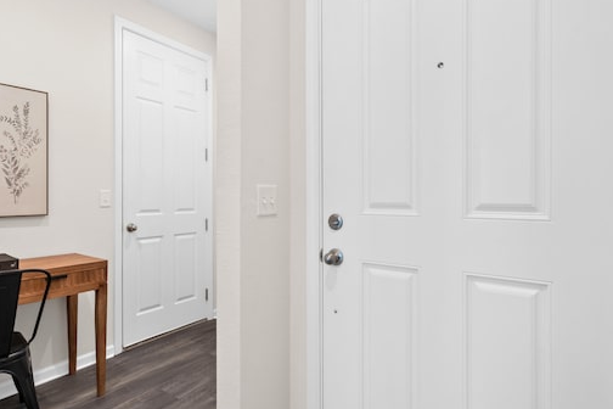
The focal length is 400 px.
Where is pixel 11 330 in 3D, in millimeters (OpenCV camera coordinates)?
(-1333, 567, 1742)

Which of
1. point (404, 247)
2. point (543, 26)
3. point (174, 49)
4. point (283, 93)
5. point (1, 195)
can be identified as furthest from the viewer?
point (174, 49)

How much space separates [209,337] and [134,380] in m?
0.82

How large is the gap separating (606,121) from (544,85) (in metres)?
0.17

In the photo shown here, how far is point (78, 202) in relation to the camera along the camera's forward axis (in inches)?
103

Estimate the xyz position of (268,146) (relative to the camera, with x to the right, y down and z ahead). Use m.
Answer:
(-0.15, -0.22, 1.47)

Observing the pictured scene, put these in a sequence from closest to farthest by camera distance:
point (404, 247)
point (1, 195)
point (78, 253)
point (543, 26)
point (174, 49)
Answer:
point (543, 26) → point (404, 247) → point (1, 195) → point (78, 253) → point (174, 49)

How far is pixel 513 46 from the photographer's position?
1089 millimetres

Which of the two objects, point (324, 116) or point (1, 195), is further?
point (1, 195)

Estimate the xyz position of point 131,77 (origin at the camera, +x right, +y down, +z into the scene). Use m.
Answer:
(-1.32, -0.96, 2.91)

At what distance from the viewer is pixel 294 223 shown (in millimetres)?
1551

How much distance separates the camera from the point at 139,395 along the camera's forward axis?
228cm

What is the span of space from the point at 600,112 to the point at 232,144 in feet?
3.41

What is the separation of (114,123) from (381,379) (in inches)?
98.0

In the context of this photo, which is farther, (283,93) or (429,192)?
(283,93)

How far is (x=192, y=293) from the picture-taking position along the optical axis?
3.51m

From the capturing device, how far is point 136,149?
297 cm

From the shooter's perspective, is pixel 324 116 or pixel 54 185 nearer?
pixel 324 116

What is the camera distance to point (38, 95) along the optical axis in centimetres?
234

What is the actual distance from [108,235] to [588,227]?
2.79 m

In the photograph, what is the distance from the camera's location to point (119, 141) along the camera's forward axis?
284cm

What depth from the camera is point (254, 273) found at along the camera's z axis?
4.68 feet

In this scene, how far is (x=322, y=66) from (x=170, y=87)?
218 centimetres
